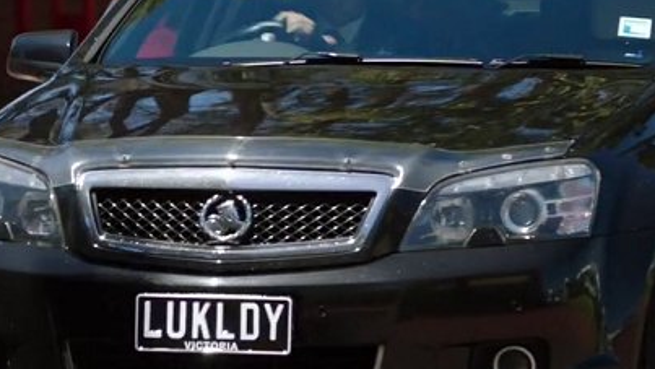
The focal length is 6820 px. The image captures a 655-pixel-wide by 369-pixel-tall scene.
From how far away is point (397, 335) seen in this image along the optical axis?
624 inches

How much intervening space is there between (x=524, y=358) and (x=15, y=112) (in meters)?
1.97

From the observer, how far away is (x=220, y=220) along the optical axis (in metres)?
16.0

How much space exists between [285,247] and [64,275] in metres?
0.59

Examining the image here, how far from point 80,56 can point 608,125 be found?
2.73 meters

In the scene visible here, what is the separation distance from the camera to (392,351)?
15870mm

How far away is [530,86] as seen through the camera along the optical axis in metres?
17.3

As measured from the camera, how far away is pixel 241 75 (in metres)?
17.9

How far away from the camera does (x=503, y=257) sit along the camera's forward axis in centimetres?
1592

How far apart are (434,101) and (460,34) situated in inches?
51.7

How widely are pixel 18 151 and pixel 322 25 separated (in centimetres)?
196

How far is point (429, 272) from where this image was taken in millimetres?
15829

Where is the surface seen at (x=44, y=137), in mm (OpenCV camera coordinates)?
(-699, -116, 16847)

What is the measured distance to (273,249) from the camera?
15.9m

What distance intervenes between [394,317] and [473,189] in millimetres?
402

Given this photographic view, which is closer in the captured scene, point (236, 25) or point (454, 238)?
point (454, 238)

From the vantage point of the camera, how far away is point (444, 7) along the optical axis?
18449mm

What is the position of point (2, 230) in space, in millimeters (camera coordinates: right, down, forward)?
(-787, 110, 16505)

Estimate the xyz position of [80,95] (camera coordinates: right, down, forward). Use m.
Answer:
(-0.64, -0.23, 17.69)
